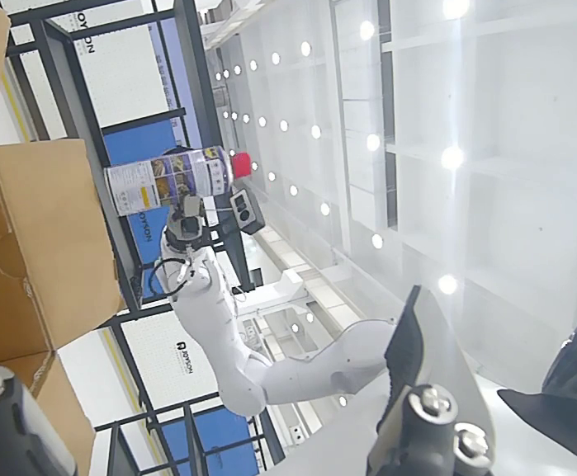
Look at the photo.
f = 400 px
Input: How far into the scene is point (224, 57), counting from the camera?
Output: approximately 8.75 m
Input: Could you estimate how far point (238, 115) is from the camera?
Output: approximately 8.91 m
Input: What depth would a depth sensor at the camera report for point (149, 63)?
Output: approximately 2.71 m
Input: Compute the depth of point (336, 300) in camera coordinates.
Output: approximately 7.36 m
